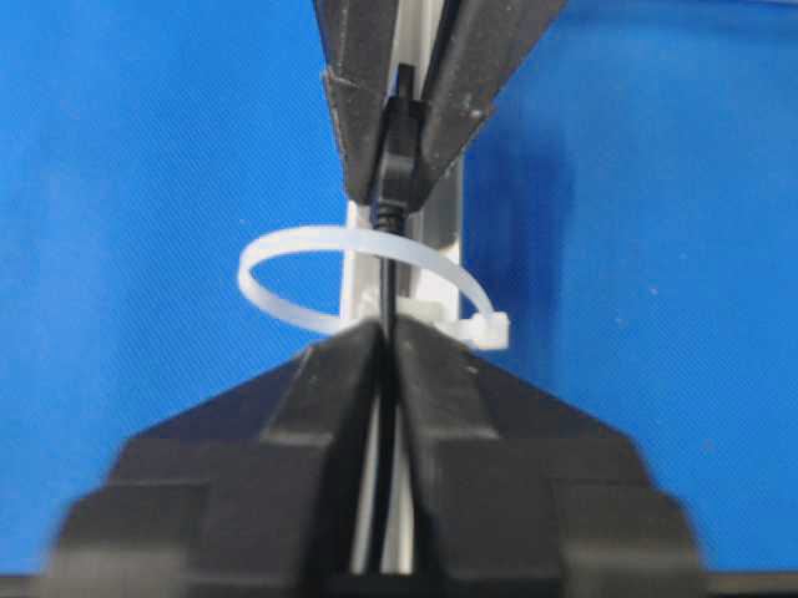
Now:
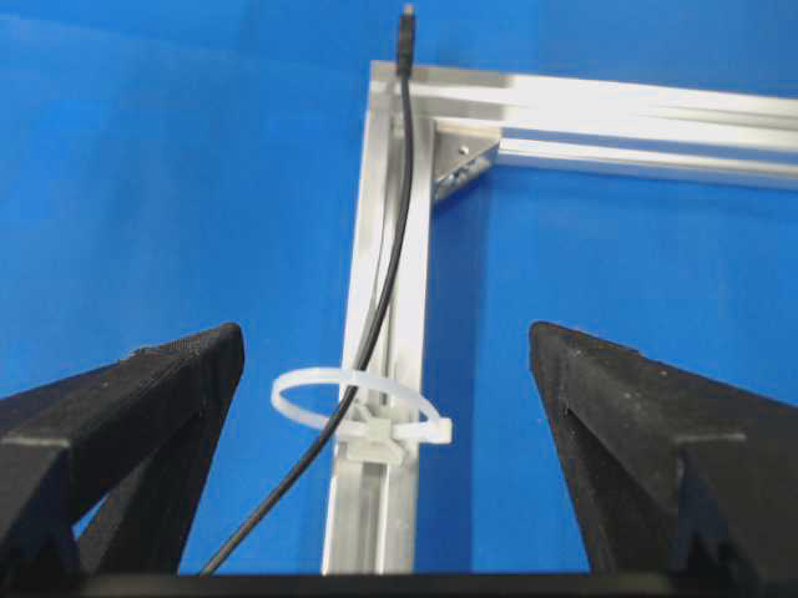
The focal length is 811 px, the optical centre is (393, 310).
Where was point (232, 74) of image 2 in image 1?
out of view
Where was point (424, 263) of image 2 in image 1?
hidden
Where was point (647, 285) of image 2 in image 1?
[756, 141]
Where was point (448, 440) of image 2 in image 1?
[504, 344]
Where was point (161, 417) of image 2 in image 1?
on the gripper
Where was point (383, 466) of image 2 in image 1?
hidden
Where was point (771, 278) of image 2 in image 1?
out of view
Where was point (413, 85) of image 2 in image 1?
out of view
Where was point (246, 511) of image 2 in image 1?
hidden
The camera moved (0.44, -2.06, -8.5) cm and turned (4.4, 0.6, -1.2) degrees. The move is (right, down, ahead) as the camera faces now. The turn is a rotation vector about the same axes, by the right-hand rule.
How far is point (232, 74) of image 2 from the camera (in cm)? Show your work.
Same point in image 1: out of view, so can't triangulate
Depth ≈ 38.8 cm
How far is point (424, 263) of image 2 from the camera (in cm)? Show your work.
Same point in image 1: hidden, so can't triangulate
Depth ≈ 31.5 cm
